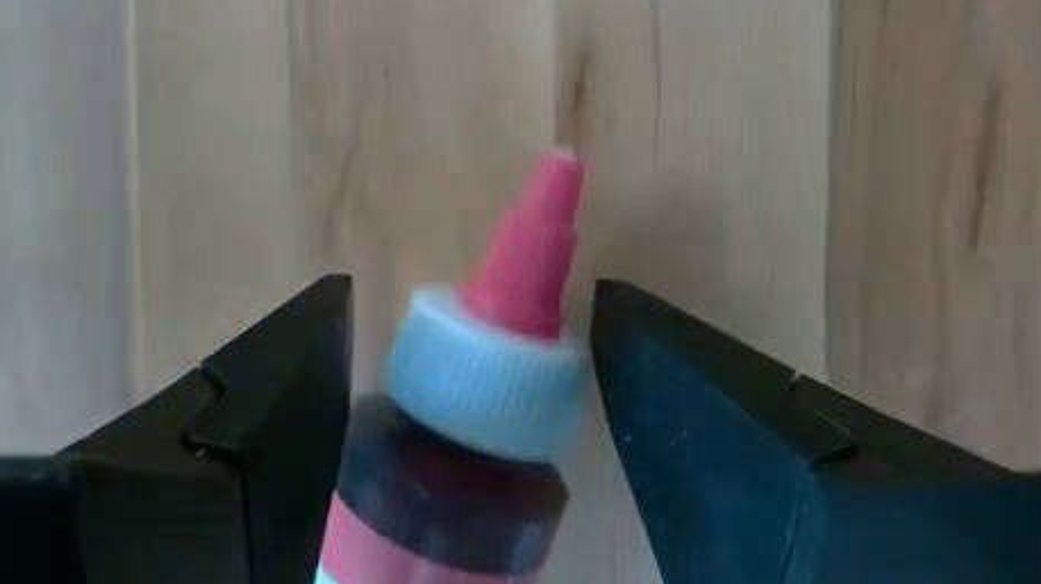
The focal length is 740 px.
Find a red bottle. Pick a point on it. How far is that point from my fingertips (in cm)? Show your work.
Where the fingertips would meet: at (487, 317), depth ≈ 11.0 cm
Red bottle: at (451, 487), depth ≈ 9.9 cm
Forward = object depth − fingertip depth = 9.9 − 11.0 = -1.1 cm
Right of the fingertips ≈ -0.6 cm
Down from the fingertips ≈ 2.1 cm
Straight-line distance = √(forward² + right² + down²) = √((-1.1)² + (-0.6)² + 2.1²) = 2.4 cm
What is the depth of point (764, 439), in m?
0.065
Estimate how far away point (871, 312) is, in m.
0.117
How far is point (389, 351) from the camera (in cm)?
12.2
